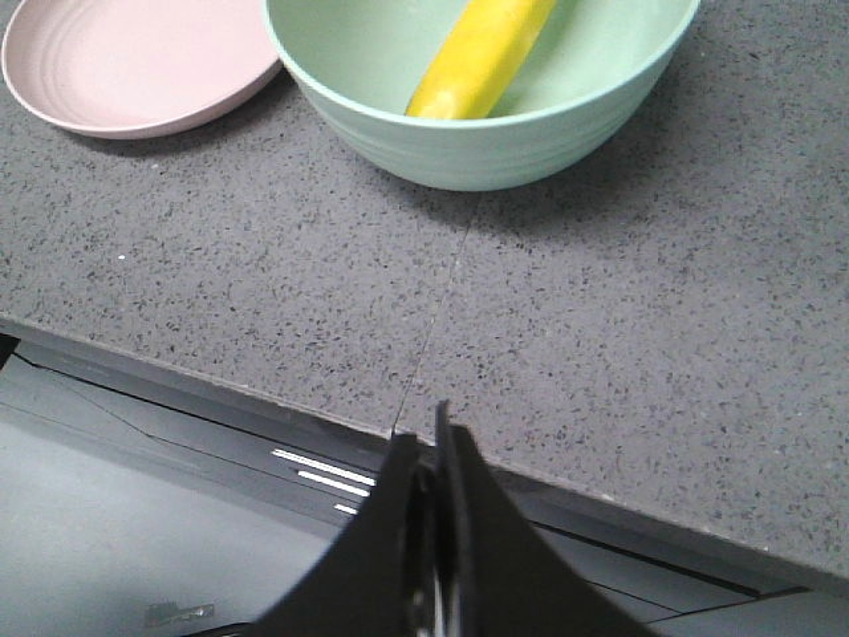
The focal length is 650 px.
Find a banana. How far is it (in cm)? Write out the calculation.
Pixel: (476, 60)
Edge pixels: (447, 36), (513, 77)
Size in pixels = √((513 − 447)² + (77 − 36)²) = 78 px
Actual size ≈ 4.0 cm
Depth = focal length × actual size / size in pixels = 650 × 4.0 / 78 = 33.3 cm
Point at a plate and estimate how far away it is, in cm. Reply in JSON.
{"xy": [133, 65], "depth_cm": 42.5}
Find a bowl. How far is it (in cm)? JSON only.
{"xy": [490, 128], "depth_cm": 24.8}
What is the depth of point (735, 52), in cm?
38.1
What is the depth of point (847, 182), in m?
0.33
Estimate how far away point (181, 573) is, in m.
1.10
